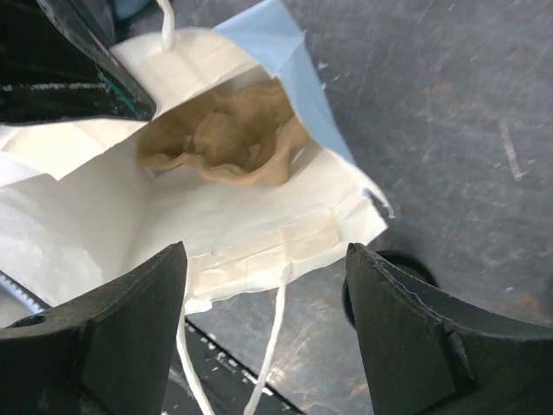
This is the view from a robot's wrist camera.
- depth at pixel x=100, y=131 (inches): 9
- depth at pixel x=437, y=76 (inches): 17
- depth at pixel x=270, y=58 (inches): 7
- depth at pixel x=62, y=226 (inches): 10
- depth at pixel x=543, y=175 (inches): 16
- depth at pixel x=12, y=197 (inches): 9
